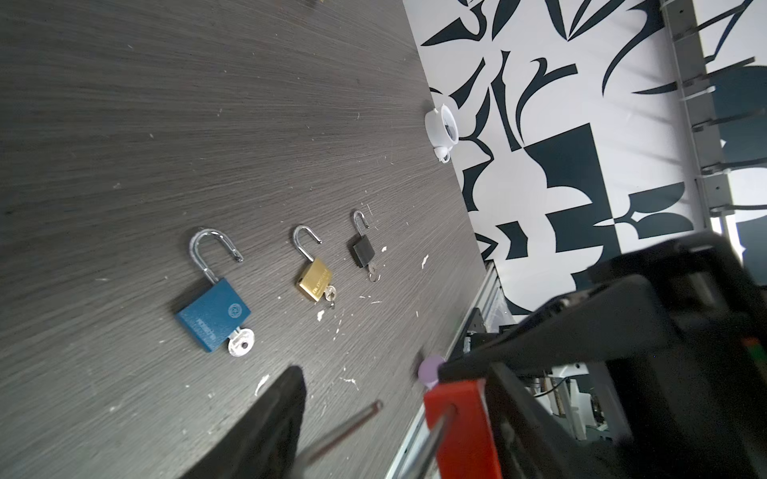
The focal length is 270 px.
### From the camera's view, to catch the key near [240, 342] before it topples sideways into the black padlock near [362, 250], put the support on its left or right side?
right

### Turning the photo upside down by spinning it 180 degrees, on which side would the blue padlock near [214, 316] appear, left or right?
right

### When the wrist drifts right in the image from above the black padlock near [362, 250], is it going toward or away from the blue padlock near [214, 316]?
away from

